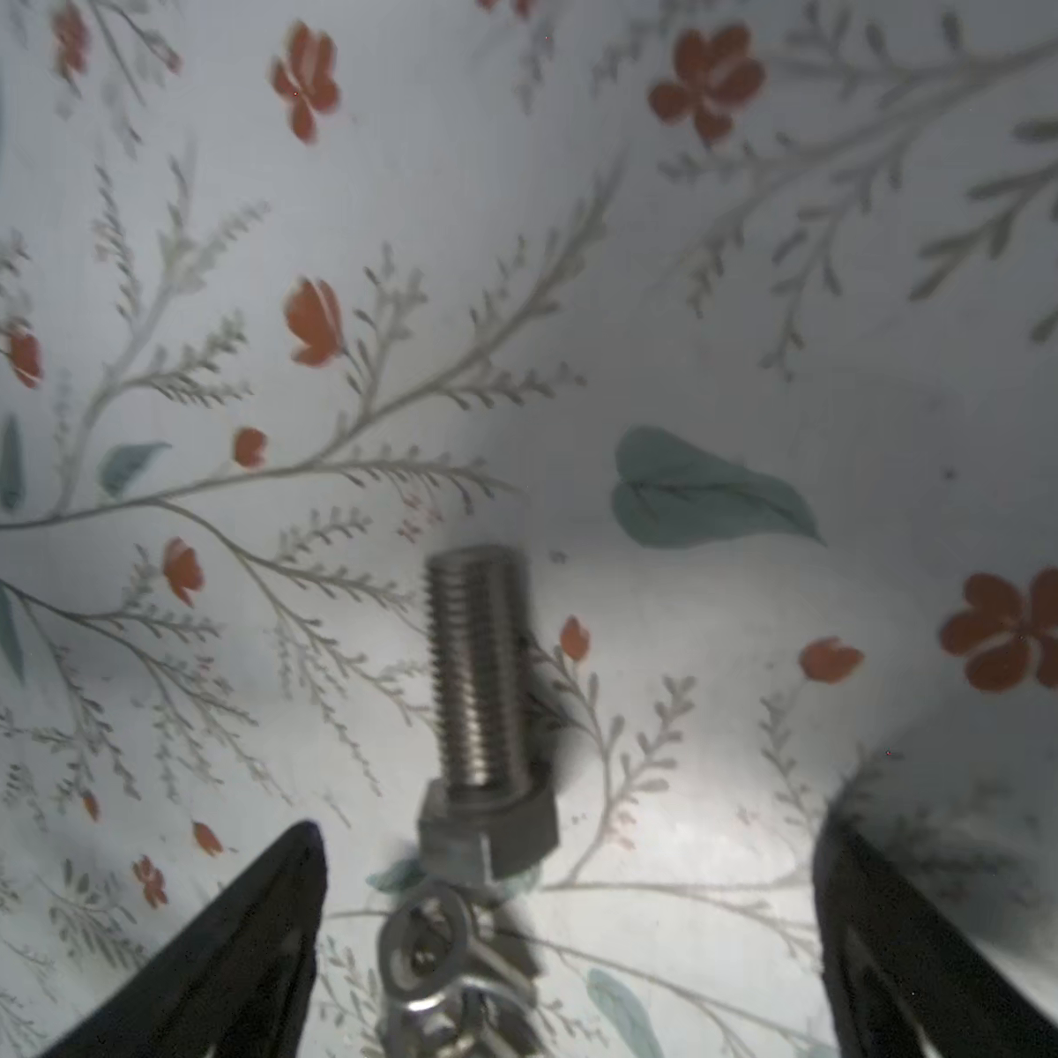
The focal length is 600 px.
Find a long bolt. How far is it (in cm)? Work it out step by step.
Pixel: (499, 729)
Edges: (434, 676), (524, 672)
Apparent size = √((524 - 434)² + (676 - 672)²) = 90 px
True size ≈ 1.5 cm
Distance = focal length × true size / apparent size = 600 × 1.5 / 90 = 10.0 cm
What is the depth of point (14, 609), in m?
0.188
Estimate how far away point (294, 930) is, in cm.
7.9
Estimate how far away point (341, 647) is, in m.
0.132
